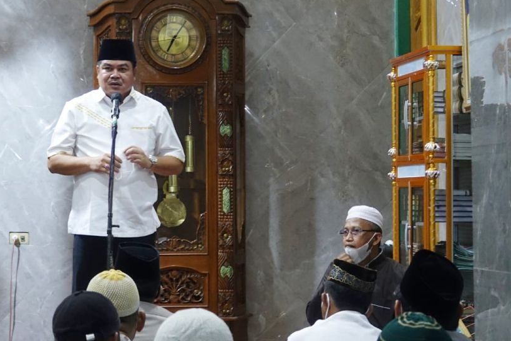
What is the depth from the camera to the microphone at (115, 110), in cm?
923.8
